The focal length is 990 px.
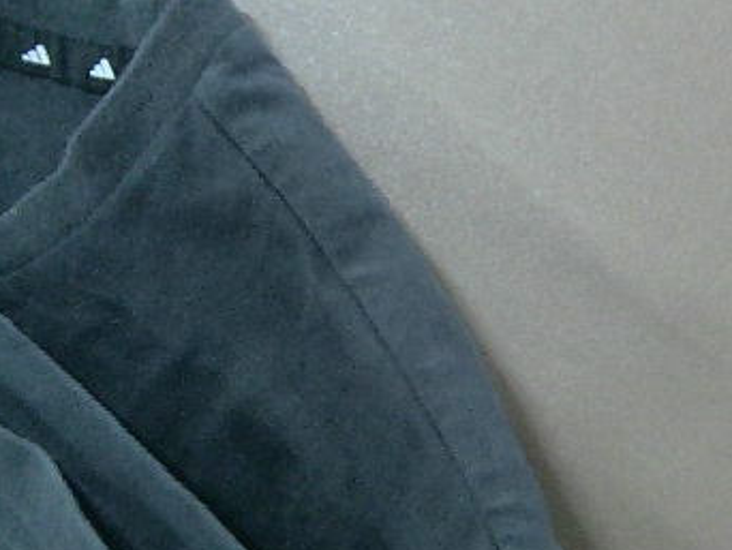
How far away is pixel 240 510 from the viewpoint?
20.0cm

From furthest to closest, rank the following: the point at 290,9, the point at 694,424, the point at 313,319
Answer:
the point at 290,9
the point at 313,319
the point at 694,424

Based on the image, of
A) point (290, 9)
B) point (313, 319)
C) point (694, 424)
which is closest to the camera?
point (694, 424)

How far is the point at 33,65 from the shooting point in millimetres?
241

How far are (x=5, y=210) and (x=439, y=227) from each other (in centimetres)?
10.3

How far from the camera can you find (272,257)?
8.25 inches

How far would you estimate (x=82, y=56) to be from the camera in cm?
23.6

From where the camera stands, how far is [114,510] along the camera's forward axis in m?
0.202

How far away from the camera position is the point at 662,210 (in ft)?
0.637

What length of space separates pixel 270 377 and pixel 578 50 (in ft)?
0.304

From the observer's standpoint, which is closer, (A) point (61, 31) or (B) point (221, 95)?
(B) point (221, 95)

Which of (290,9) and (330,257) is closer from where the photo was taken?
(330,257)

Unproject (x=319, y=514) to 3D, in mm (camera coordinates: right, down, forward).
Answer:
(-9, 48, 194)

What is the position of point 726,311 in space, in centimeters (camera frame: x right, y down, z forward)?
(6.9, 0.7, 18.7)

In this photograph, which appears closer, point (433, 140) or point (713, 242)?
point (713, 242)

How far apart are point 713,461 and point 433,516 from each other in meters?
0.054

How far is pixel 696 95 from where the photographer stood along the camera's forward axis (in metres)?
0.197

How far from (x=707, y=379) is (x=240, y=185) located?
4.06 inches

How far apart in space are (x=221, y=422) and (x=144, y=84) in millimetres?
76

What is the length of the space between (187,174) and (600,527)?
11.3cm

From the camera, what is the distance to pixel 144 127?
221 millimetres

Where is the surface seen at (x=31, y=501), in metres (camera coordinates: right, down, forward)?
(-0.069, 0.047, 0.206)

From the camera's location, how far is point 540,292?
0.198 m
